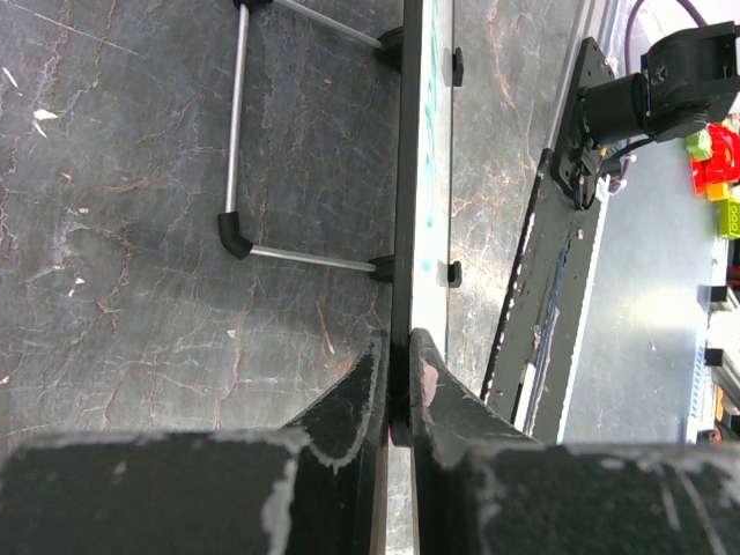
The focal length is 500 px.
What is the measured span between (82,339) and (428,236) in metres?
0.163

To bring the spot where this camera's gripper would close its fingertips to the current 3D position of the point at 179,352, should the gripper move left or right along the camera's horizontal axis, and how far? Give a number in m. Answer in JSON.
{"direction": "left", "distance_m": 0.102}

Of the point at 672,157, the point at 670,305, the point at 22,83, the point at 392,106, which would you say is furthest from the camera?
the point at 672,157

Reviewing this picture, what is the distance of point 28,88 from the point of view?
22.1cm

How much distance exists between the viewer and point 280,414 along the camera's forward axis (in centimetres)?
28.5

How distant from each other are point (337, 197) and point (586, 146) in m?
0.331

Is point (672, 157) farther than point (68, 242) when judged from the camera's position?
Yes

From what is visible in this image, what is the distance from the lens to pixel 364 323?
327 millimetres

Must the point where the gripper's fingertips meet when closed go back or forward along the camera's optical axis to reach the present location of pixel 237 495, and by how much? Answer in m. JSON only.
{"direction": "back", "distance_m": 0.114}

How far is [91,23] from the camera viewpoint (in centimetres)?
23.8

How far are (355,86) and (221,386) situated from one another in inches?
8.25

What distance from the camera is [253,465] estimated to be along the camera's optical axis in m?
0.037

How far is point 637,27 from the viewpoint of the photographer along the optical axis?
0.672 m

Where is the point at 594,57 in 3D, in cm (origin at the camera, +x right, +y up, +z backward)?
(25.7, 25.2, -55.1)

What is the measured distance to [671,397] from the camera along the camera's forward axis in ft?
2.142

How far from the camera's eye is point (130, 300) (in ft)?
0.790

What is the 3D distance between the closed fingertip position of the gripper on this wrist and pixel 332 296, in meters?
0.167

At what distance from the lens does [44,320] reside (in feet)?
0.720

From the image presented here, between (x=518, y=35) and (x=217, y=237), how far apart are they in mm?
366

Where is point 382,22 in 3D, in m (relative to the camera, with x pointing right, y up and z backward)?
(0.009, 0.182, -0.356)

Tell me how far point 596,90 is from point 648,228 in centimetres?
23.5

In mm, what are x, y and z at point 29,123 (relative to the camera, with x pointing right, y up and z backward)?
(-144, 65, -221)

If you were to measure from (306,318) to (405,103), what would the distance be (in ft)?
0.590

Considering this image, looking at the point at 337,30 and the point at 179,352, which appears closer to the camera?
the point at 179,352

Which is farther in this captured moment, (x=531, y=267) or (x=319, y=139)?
(x=531, y=267)

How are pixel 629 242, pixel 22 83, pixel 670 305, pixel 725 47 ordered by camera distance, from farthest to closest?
pixel 670 305
pixel 629 242
pixel 725 47
pixel 22 83

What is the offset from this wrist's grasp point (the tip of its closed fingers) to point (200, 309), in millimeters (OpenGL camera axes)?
(-95, 3, -112)
